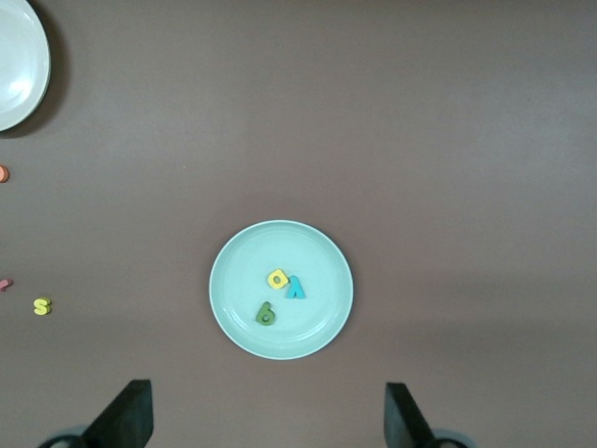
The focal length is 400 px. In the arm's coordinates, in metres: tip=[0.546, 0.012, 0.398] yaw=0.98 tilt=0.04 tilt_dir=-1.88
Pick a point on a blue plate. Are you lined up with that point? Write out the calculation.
Blue plate: at (293, 248)
Going straight down, the gripper lands at: (299, 253)
Gap right in the picture: about -0.008 m
Gap up in the picture: about 0.008 m
Picture right, in the arm's axes = (cos(yaw), sin(yaw)) = (cos(0.98), sin(0.98)) = (0.557, 0.830)
Picture up, in the arm's axes = (-sin(yaw), cos(yaw)) = (-0.830, 0.557)
Move = gap right * picture right + gap up * picture up = -0.008 * (0.557, 0.830) + 0.008 * (-0.830, 0.557) = (-0.011, -0.002) m
Target = tip + move = (0.546, 0.012) + (-0.011, -0.002) = (0.535, 0.010) m
Length of the move = sqrt((-0.011)^2 + (-0.002)^2) = 0.011 m
Lined up (within 0.02 m)? 0.011 < 0.02, so yes
